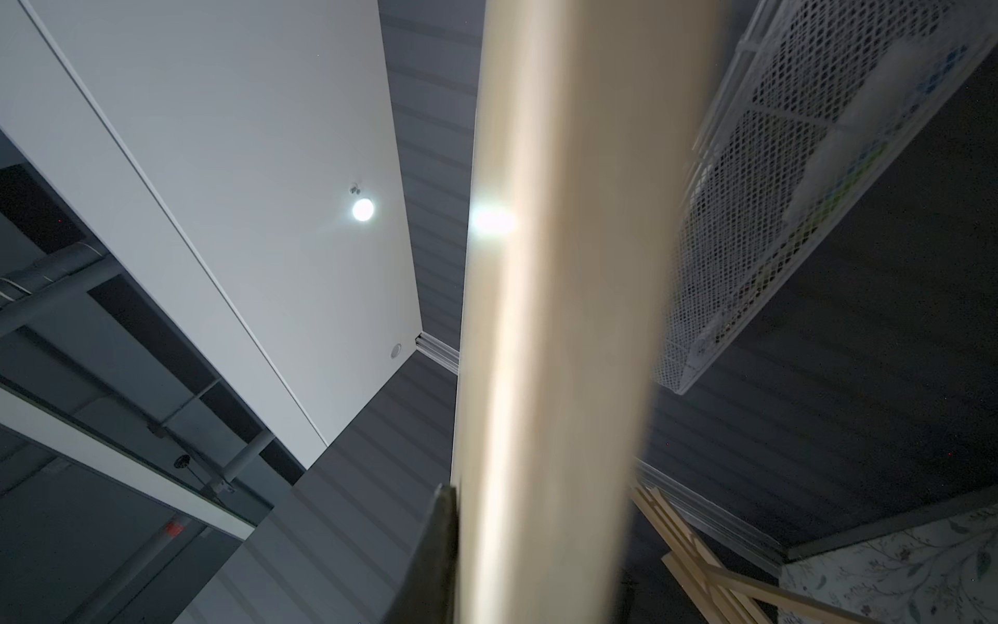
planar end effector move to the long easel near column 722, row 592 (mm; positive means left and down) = [-256, 335]
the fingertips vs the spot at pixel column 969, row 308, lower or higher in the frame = lower
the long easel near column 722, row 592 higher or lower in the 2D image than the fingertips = lower
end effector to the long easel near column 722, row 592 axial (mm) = 146
